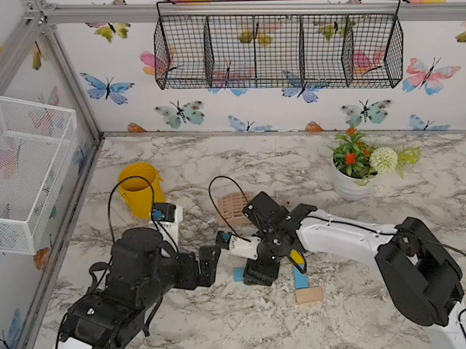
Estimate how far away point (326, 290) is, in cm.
92.6
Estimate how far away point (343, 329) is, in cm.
86.9
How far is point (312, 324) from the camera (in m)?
0.877
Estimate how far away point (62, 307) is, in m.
0.902
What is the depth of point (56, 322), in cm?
87.9
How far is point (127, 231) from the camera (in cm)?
58.6
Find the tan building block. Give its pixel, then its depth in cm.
(308, 294), 90.8 cm
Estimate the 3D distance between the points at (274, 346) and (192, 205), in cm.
41.3
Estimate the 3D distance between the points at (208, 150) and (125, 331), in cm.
73.1
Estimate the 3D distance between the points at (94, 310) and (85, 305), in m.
0.017
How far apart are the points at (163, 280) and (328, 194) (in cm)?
57.3
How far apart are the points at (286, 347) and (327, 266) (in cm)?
20.7
